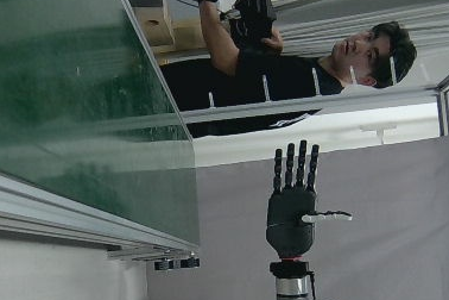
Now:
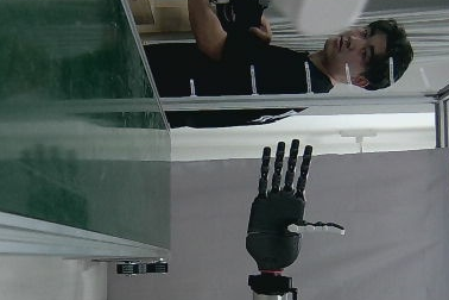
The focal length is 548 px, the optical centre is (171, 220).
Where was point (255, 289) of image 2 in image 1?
[277, 275]
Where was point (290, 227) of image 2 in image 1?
[303, 218]
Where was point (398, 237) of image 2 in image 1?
[410, 221]
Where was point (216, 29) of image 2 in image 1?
[229, 46]
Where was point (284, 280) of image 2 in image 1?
[302, 265]
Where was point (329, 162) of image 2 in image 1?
[341, 157]
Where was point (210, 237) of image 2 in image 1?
[237, 234]
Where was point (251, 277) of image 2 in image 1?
[272, 264]
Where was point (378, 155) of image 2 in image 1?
[386, 147]
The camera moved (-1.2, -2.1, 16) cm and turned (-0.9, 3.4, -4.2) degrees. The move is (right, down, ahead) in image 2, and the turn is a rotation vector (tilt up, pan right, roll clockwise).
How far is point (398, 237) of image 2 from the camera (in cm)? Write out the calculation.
Match in image 1: (410, 221)
Lens distortion: small
Without the rotation = (410, 221) rotated by (0.9, -3.4, 4.2) degrees = (372, 228)
Shift in x = 372 - 398 = -26 px
Pixels from centre = 372 - 171 = 201 px
Depth = (focal length * move right - pixels from centre * move ahead) / shift = (548 * (-1.2) - 201 * 16) / (-26) = (-657.6 - 3216) / (-26) = -3873.6 / (-26) = 149.0 cm
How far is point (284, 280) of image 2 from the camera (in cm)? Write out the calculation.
Match in image 1: (302, 265)
Lens distortion: small
Without the rotation = (302, 265) rotated by (0.9, -3.4, 4.2) degrees = (265, 264)
Shift in x = 265 - 284 = -19 px
Pixels from centre = 265 - 171 = 94 px
Depth = (focal length * move right - pixels from centre * move ahead) / shift = (548 * (-1.2) - 94 * 16) / (-19) = (-657.6 - 1504) / (-19) = -2161.6 / (-19) = 113.8 cm
